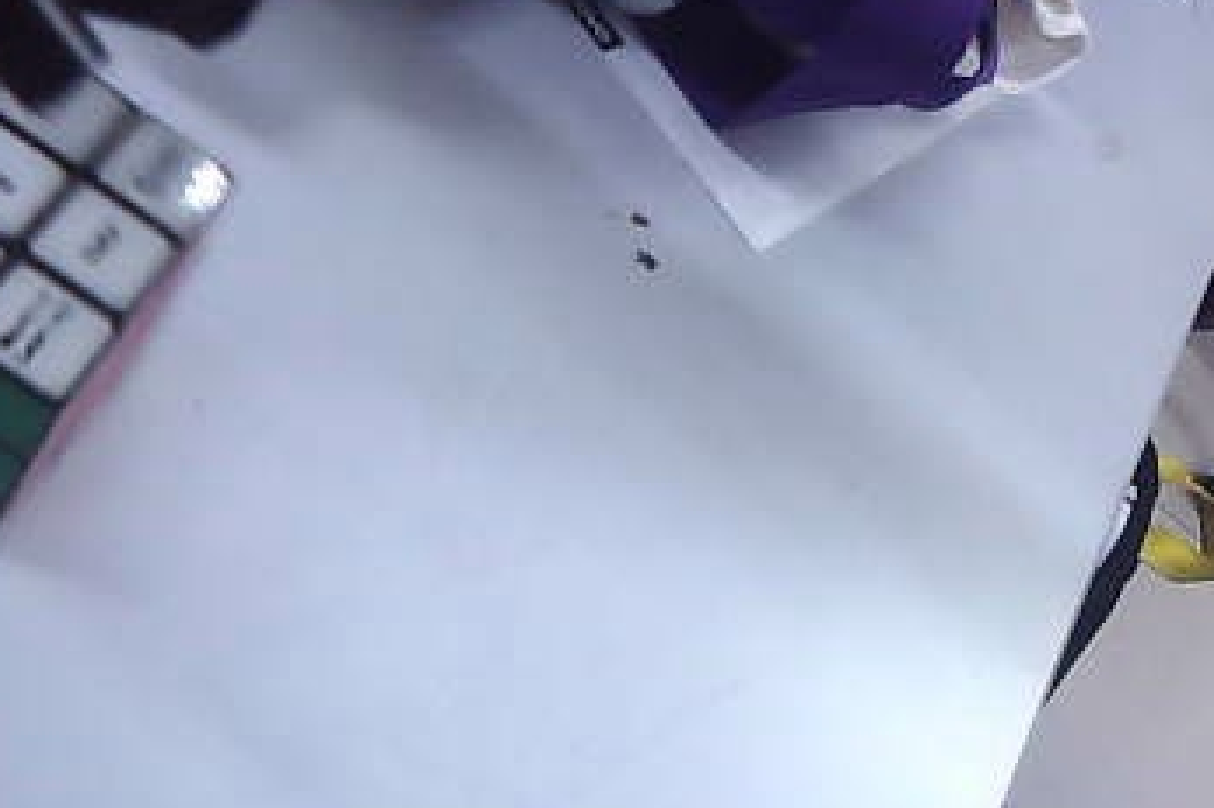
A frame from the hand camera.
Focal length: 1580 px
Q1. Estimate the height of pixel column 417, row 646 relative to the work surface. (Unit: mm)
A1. approximately 0mm

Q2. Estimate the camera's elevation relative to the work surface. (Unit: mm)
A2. approximately 271mm

